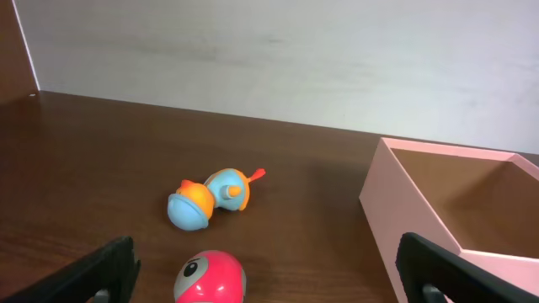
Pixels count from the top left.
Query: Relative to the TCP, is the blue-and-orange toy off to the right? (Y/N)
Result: N.
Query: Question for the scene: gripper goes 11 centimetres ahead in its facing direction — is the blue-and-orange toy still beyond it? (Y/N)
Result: Y.
